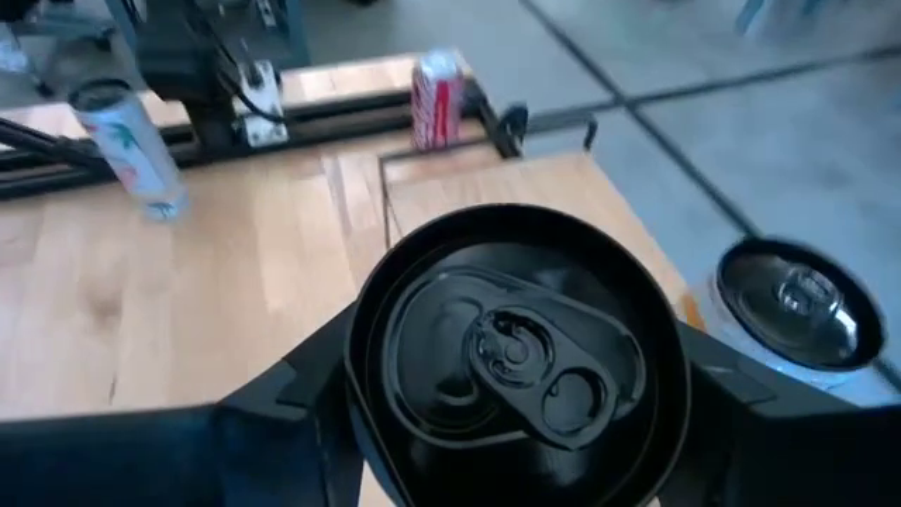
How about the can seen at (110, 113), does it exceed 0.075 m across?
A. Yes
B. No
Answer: B
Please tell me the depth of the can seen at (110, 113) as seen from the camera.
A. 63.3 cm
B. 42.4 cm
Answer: B
